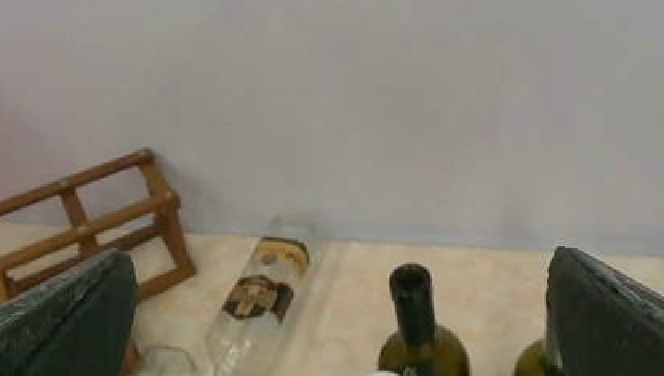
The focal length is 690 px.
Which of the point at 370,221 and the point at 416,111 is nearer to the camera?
the point at 416,111

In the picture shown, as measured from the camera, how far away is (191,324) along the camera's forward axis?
85.6 cm

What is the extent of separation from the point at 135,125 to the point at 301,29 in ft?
0.92

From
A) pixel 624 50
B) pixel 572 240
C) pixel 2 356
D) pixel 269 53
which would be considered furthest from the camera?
pixel 572 240

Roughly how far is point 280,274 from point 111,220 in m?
0.20

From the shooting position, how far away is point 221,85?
809 millimetres

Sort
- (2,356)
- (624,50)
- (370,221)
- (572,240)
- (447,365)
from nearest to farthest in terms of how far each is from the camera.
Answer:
1. (2,356)
2. (447,365)
3. (624,50)
4. (572,240)
5. (370,221)

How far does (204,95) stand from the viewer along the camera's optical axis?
0.82 meters

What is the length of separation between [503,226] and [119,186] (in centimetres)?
52.5

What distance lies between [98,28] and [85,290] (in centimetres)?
74.0

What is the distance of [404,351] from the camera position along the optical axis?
0.52m

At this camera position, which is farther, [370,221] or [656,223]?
[370,221]

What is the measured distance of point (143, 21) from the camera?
2.539ft

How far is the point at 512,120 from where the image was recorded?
29.47 inches

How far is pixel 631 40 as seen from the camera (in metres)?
0.65

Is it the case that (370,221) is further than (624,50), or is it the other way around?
(370,221)

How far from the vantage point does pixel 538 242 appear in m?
0.86

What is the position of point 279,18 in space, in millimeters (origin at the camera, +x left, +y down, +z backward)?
(55, -180, -730)

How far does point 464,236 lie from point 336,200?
170mm

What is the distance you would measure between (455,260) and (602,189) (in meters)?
0.20

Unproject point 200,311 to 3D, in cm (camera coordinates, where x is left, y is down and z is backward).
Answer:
(16.1, 15.2, -87.0)

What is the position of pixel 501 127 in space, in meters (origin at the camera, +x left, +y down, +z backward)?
(-0.188, -0.067, -0.756)

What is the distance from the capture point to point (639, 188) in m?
0.77
